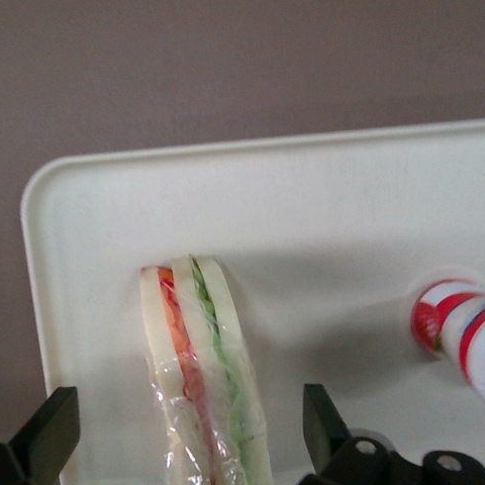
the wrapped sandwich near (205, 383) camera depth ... 19.1 cm.
